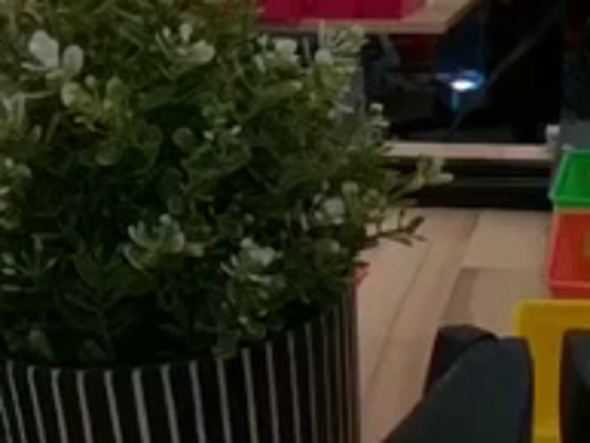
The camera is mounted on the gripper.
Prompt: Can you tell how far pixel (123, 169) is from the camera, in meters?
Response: About 0.283 meters

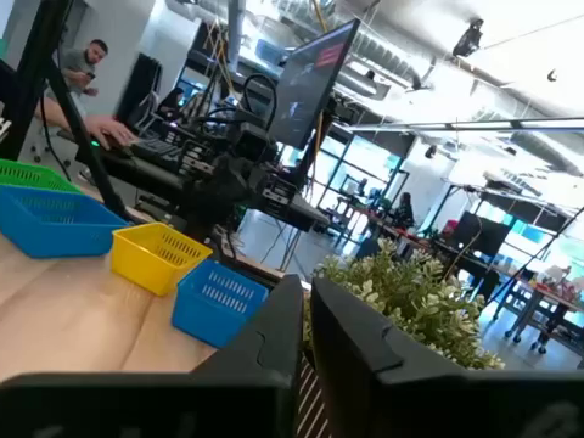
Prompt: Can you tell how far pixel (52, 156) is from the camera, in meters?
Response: About 0.790 meters

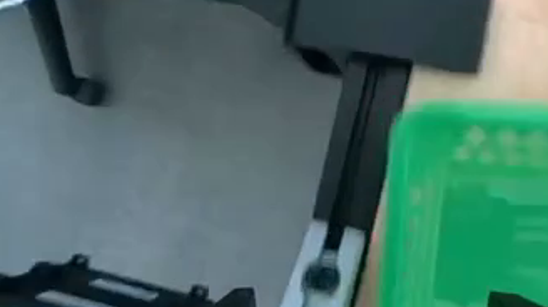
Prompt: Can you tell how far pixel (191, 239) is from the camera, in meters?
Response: About 0.795 meters

